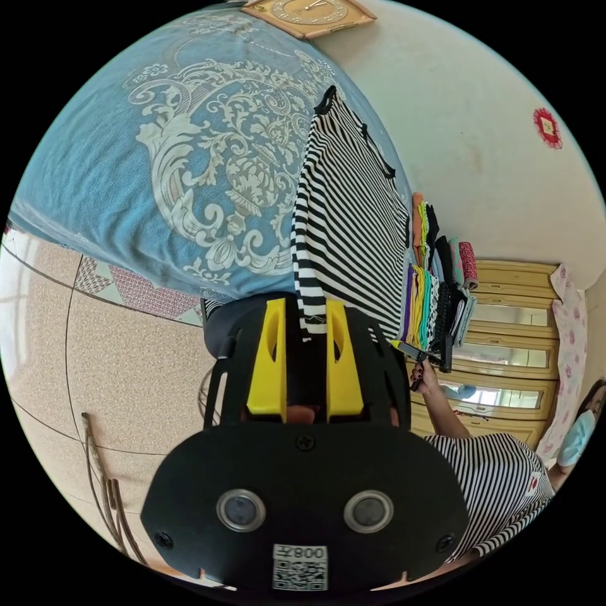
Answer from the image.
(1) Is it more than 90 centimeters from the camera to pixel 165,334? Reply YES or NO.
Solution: NO.
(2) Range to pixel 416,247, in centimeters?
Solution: 83.3 centimeters.
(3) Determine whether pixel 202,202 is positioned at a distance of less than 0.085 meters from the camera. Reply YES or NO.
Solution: NO.
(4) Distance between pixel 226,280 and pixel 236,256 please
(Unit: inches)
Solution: 1.5 inches.
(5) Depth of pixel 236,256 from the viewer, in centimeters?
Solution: 16.8 centimeters.
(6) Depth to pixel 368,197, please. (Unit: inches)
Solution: 15.5 inches.
